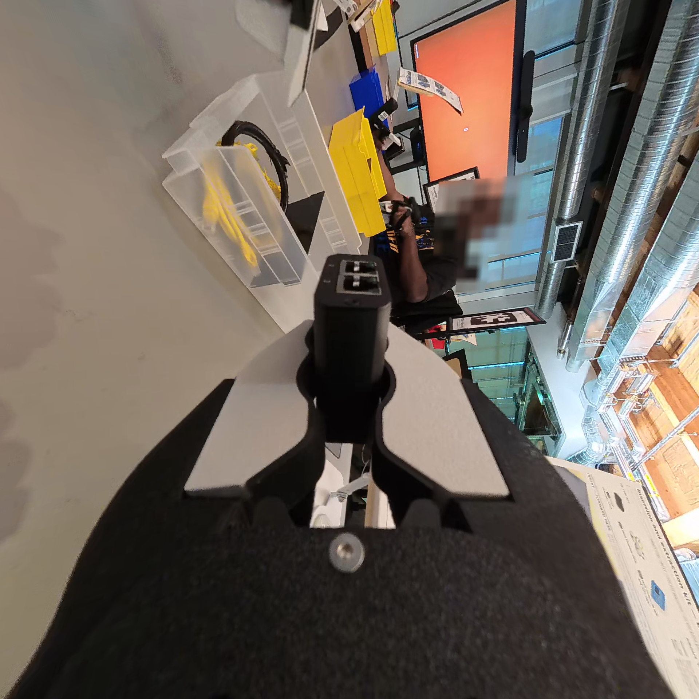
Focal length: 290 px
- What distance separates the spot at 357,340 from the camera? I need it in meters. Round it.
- approx. 0.08 m
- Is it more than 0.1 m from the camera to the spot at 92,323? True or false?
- true
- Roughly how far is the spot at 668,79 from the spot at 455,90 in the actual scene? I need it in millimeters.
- approx. 1636 mm
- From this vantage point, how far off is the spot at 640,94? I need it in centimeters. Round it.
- approx. 303 cm
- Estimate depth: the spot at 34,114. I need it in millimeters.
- approx. 186 mm
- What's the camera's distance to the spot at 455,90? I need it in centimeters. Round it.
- approx. 294 cm
